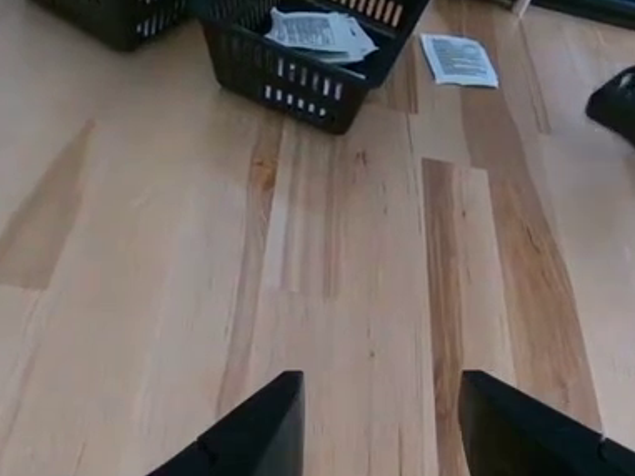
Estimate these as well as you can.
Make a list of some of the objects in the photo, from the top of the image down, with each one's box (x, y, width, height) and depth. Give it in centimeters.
white packet: [267, 8, 85, 45], 37.2 cm
white packet: [343, 15, 35, 40], 37.9 cm
white packet: [422, 35, 76, 53], 40.3 cm

